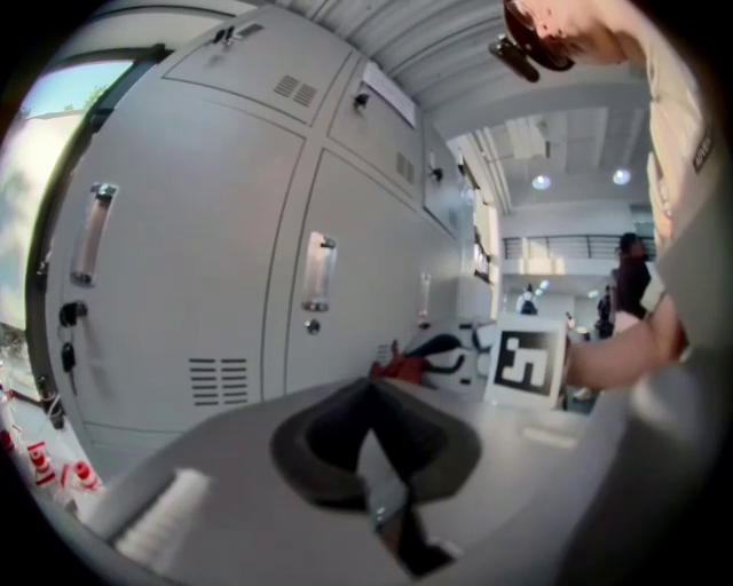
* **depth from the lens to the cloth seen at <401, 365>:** 20.8 cm
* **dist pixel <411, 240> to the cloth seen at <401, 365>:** 28.6 cm
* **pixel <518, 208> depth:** 463.2 cm
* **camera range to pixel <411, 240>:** 38.8 cm
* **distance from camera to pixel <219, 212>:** 14.8 cm
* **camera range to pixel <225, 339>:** 15.9 cm
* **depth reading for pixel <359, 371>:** 29.5 cm
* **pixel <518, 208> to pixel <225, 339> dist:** 772.5 cm
